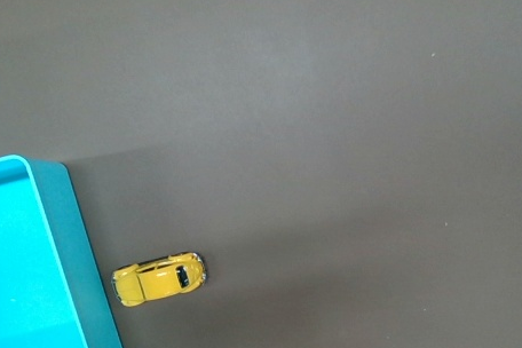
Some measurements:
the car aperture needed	0.044m.
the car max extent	0.109m.
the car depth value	0.512m.
